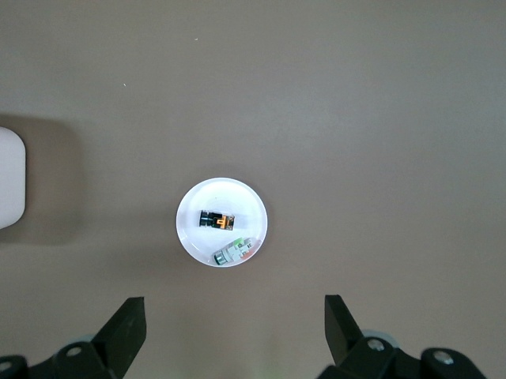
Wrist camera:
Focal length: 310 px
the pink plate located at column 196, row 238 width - 7 in
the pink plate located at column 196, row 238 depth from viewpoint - 25 in
